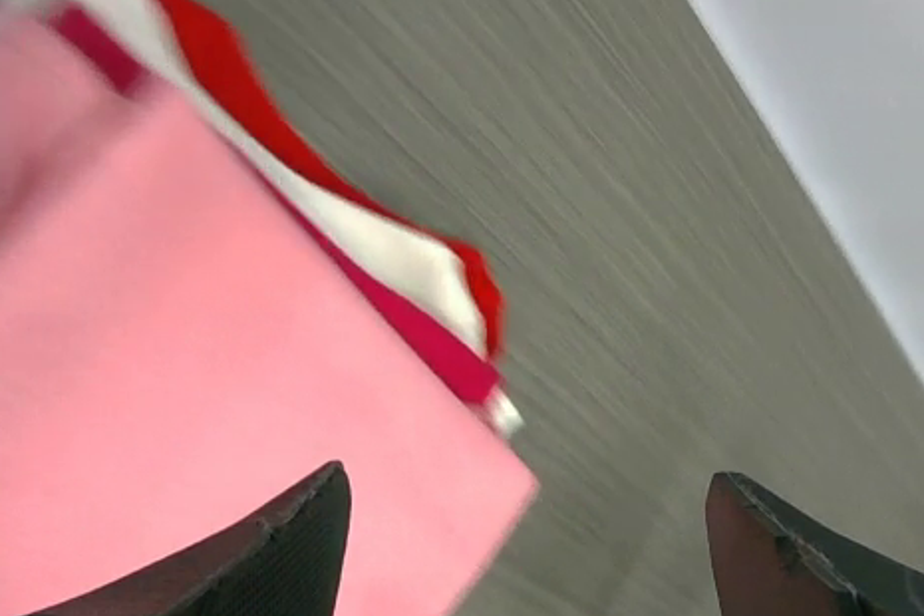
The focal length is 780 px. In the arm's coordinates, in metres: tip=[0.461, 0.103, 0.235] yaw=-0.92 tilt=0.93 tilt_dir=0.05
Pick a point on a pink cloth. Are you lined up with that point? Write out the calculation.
Pink cloth: pixel (142, 350)
Going straight down, the gripper lands at: (278, 381)
Error right in the picture: about -0.040 m
Error up in the picture: about 0.013 m
Picture right, in the arm's axes = (cos(yaw), sin(yaw)) = (cos(-0.92), sin(-0.92)) = (0.606, -0.796)
Picture up, in the arm's axes = (-sin(yaw), cos(yaw)) = (0.796, 0.606)
Move = error right * picture right + error up * picture up = -0.040 * (0.606, -0.796) + 0.013 * (0.796, 0.606) = (-0.014, 0.040) m
New position = tip + move = (0.461, 0.103) + (-0.014, 0.040) = (0.447, 0.143) m
Length of the move = sqrt((-0.014)^2 + 0.040^2) = 0.042 m
Lined up (within 0.02 m)? 0.042 >= 0.02, so no
